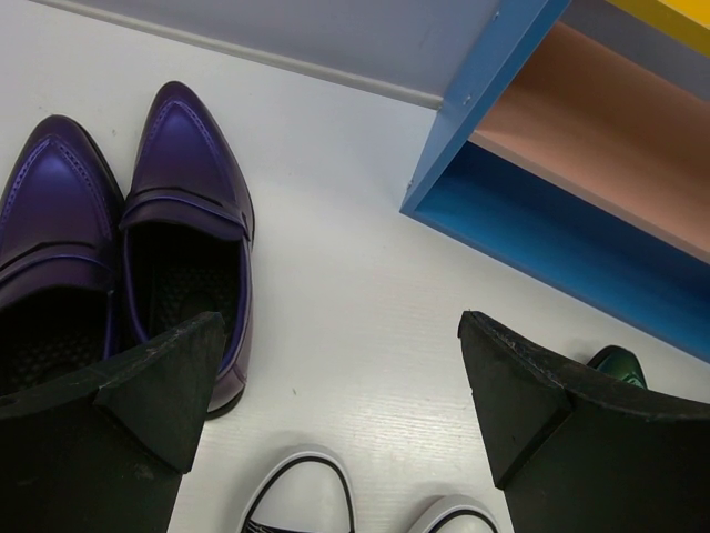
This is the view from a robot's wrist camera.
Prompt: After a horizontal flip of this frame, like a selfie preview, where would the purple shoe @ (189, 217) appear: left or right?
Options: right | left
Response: right

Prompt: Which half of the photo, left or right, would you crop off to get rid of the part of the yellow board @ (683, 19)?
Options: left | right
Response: right

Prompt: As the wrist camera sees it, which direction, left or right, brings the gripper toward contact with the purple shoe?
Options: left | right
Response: left

